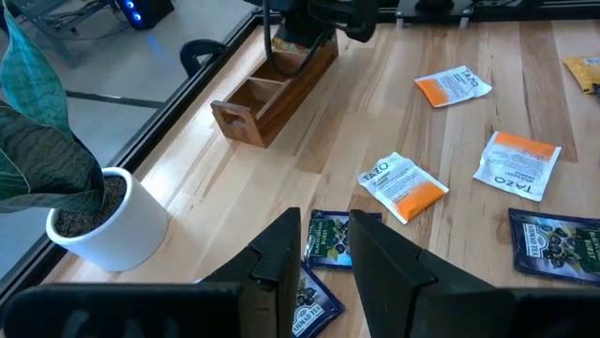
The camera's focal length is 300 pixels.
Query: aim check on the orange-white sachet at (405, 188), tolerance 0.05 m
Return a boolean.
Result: false
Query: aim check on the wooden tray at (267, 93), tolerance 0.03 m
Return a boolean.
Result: false
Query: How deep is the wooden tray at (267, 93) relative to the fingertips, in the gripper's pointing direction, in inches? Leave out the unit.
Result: 15
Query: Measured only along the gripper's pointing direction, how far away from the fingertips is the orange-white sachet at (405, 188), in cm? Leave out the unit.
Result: 21
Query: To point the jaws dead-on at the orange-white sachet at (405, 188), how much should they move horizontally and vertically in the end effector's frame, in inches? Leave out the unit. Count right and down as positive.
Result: (4, 3)
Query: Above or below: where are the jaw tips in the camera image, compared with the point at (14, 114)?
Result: below
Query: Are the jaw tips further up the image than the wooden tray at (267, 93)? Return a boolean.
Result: false
